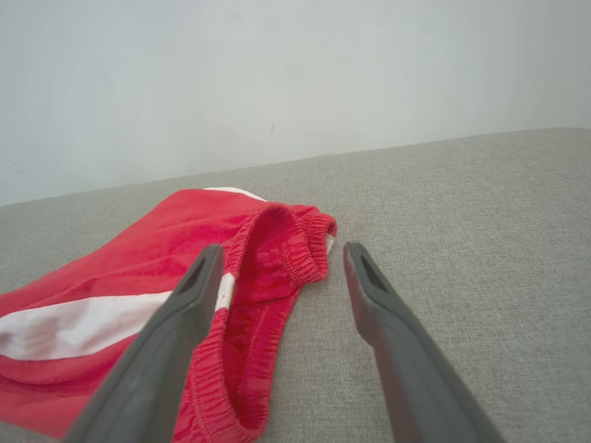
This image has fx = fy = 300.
Query: Which would the camera see as farther away: the spot at x=484, y=219 or the spot at x=259, y=351? Format: JSON
Result: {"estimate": "spot at x=484, y=219"}
Query: Using depth, how far is the spot at x=466, y=23 from the spot at x=479, y=219, in millimetres? Format: JSON
Result: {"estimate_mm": 368}
Query: How far apart, point to point, are the spot at x=1, y=107 and the spot at x=259, y=351, in millimetres? Format: JSON
Result: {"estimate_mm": 759}
